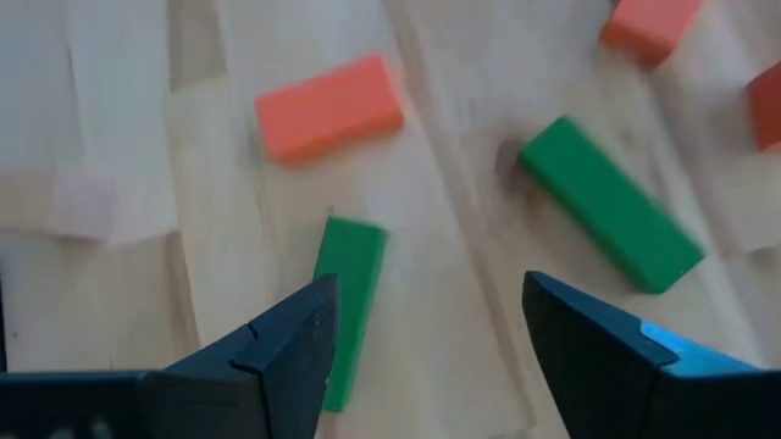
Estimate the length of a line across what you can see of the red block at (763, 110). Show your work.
Actual span ≈ 3.2 cm
Opposite edges: (763, 72), (763, 150)
Apparent span = 150 − 72 = 78 px
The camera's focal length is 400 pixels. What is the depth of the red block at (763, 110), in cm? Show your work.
Distance = focal length × actual span ÷ apparent span = 400 × 3.2 ÷ 78 = 16.4 cm
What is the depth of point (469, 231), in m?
0.174
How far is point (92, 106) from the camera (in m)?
0.205
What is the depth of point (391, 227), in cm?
17.8
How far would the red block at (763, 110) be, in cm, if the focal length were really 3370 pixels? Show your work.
Distance = focal length × actual span ÷ apparent span = 3370 × 3.2 ÷ 78 = 138.3 cm
